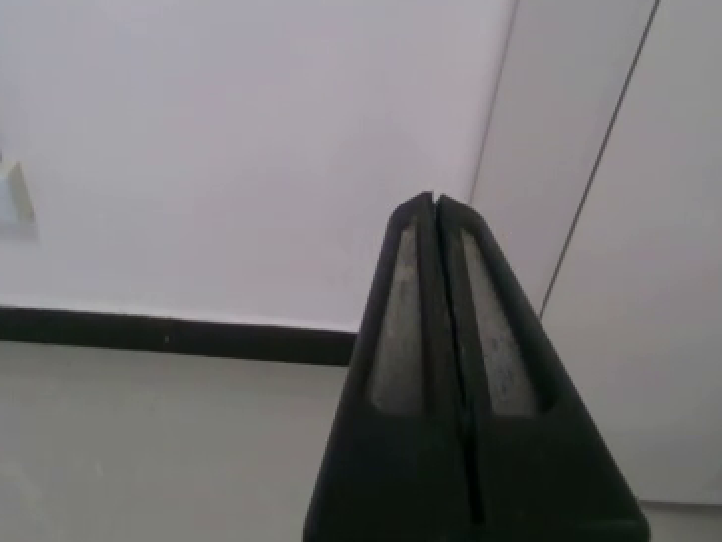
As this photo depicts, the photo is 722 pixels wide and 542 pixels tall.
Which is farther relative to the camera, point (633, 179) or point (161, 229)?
point (161, 229)

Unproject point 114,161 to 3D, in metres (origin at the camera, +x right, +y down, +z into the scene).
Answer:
(-0.235, -0.104, 0.613)

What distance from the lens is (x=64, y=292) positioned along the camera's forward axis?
721 mm

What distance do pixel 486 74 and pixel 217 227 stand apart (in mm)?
307

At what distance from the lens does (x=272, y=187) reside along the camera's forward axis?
24.87 inches

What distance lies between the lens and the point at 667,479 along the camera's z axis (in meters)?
0.570

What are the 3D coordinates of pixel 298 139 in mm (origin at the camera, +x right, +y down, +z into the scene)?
(-59, -122, 598)

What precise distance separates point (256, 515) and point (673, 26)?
1.884 feet

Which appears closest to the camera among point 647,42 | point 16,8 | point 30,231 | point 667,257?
point 647,42

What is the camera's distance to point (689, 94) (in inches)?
12.32

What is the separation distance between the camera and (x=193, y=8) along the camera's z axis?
1.714 ft

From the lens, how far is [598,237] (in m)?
0.374

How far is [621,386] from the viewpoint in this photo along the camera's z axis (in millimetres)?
473

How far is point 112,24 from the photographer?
53.1 cm

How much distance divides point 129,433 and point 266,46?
0.434 m

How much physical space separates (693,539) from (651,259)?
464 mm

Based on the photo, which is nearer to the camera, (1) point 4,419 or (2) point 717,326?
(2) point 717,326

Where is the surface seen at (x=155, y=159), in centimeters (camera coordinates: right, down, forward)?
(-19.5, -10.6, 61.3)

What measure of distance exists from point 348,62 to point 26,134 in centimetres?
30.5

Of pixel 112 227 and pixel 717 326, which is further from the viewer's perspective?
pixel 112 227

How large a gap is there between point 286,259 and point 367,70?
228 mm

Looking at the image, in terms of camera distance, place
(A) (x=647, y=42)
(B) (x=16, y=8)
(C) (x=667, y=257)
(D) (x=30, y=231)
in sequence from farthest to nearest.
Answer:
(D) (x=30, y=231)
(B) (x=16, y=8)
(C) (x=667, y=257)
(A) (x=647, y=42)

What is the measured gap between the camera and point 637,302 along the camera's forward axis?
412 millimetres
